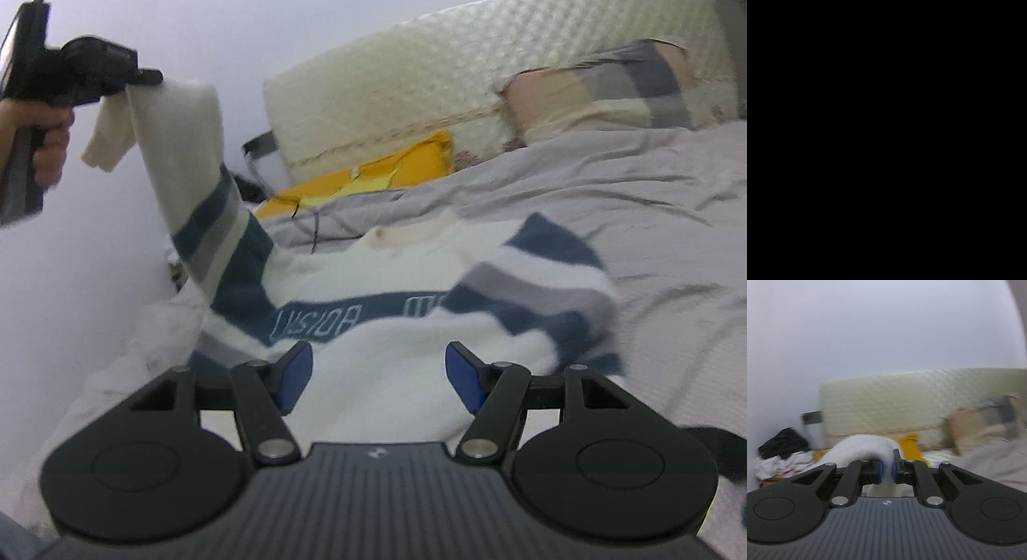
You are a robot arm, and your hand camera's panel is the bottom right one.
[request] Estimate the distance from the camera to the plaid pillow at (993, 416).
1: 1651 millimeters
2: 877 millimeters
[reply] 2
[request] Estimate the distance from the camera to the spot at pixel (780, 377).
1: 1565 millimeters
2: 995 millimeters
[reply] 2
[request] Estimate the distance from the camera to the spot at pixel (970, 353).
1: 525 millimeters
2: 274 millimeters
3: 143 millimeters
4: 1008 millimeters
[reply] 4
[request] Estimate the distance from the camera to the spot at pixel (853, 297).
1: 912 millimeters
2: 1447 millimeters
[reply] 1
